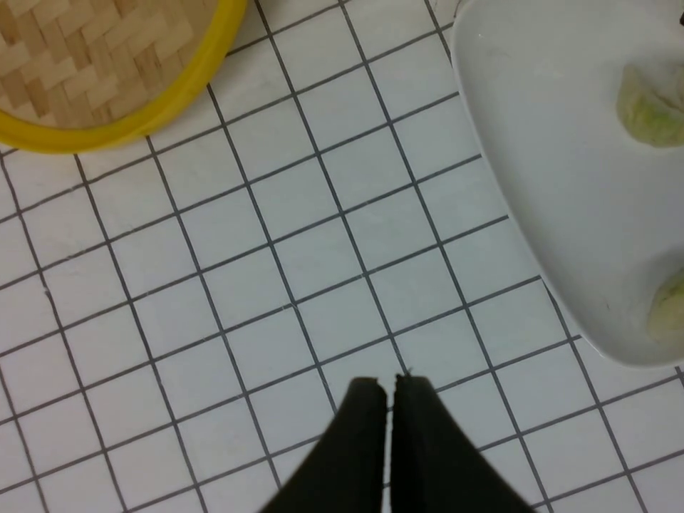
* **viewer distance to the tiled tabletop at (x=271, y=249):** 0.396 m.
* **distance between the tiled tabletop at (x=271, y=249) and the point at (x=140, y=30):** 0.151 m.
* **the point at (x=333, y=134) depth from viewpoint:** 0.395 m.
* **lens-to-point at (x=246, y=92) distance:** 0.406 m.
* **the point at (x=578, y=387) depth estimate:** 0.363 m.
